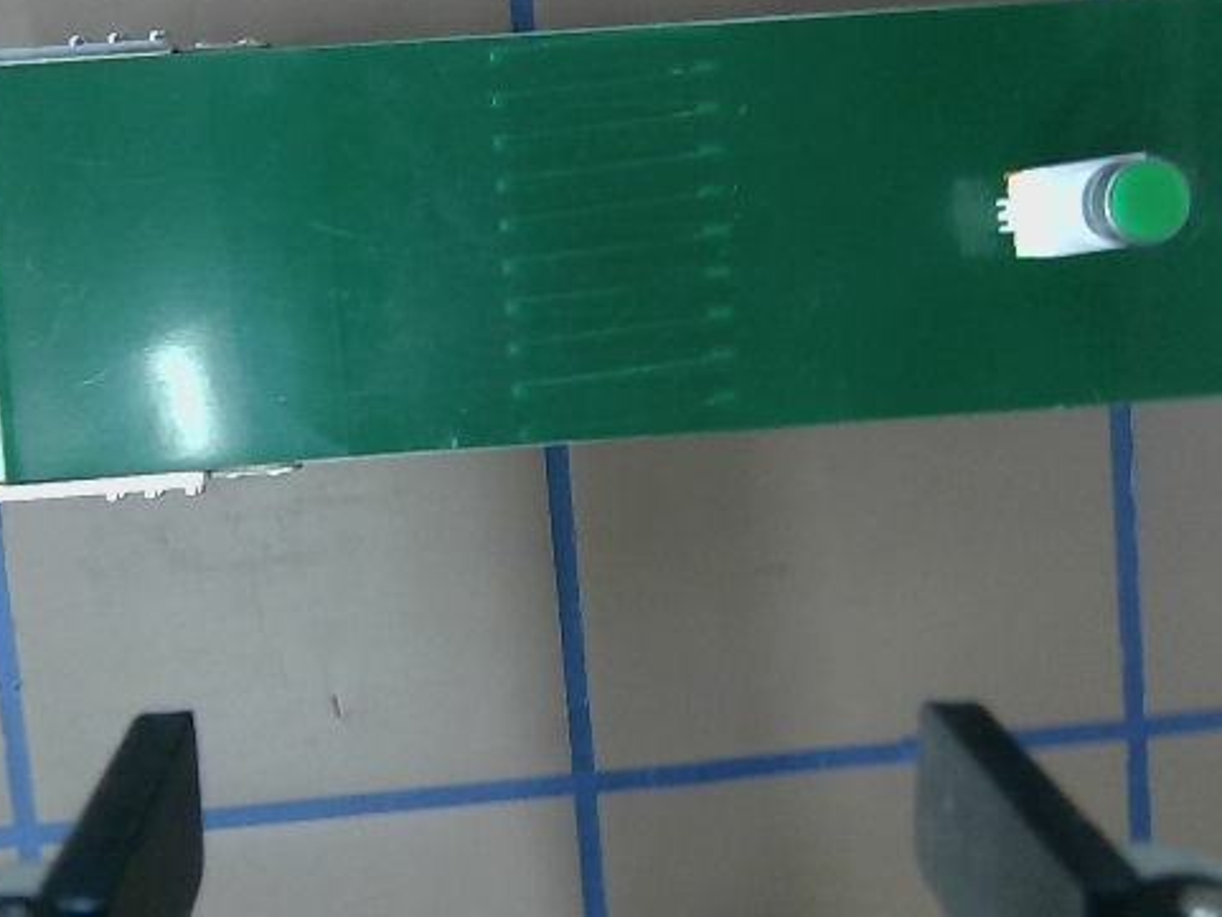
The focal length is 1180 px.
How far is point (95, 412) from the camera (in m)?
0.421
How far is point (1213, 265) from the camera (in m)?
0.422
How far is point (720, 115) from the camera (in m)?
0.416
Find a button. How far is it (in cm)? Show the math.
Location: (1098, 204)
Edge pixels: (1000, 220), (1189, 192)
Size in pixels = sqrt((1189 - 1000)^2 + (220 - 192)^2) = 191 px
Physical size: about 6.3 cm
Depth = focal length * physical size / size in pixels = 1180 * 6.3 / 191 = 38.9 cm
